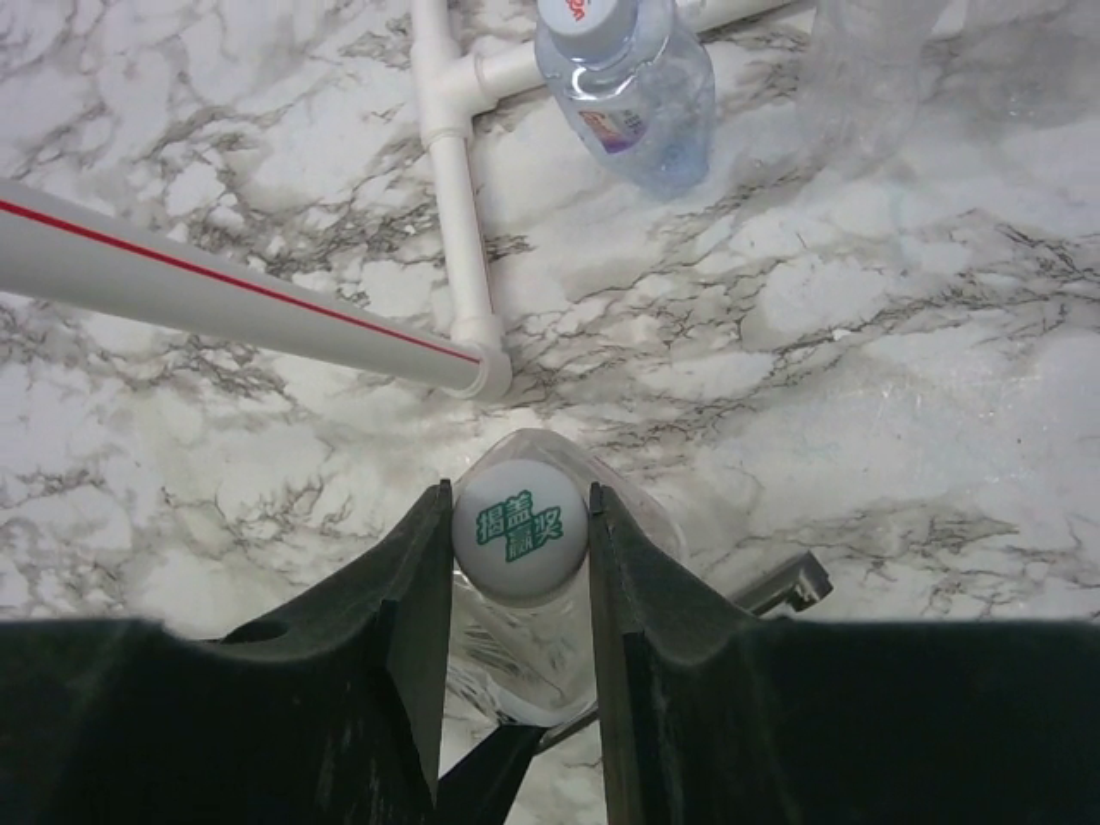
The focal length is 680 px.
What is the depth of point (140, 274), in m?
0.172
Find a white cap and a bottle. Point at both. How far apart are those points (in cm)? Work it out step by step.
White cap: at (521, 514), depth ≈ 13.6 cm
Bottle: at (628, 73), depth ≈ 25.2 cm
Difference across the image ≈ 15.3 cm
Depth difference = 25.2 - 13.6 = 11.6 cm
Total distance = √(difference across the image² + depth difference²) = √(15.3² + 11.6²) = 19.2 cm
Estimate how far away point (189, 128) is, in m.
0.528
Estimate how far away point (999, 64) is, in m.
0.348
